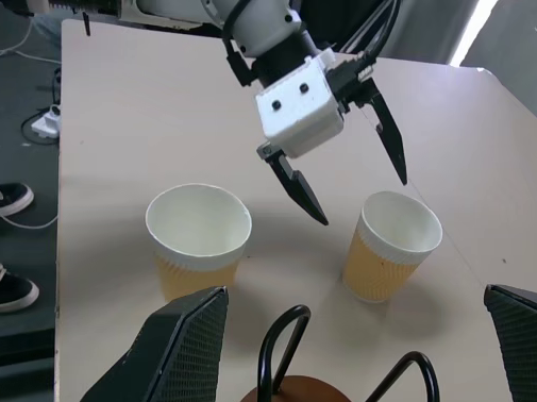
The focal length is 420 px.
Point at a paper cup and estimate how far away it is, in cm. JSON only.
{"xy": [198, 223], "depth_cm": 32.9}
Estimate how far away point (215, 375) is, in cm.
9.4
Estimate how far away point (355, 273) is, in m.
0.380
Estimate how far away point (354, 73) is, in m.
0.255
